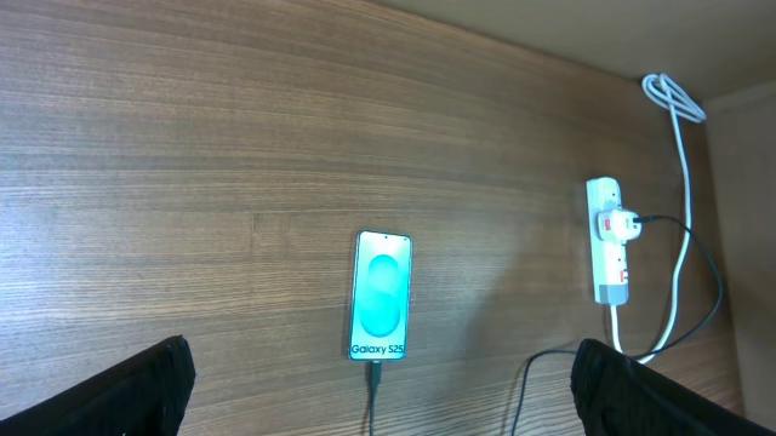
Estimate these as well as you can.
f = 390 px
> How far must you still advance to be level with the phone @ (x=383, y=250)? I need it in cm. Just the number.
32.9
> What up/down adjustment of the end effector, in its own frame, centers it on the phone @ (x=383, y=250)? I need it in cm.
16.4 down
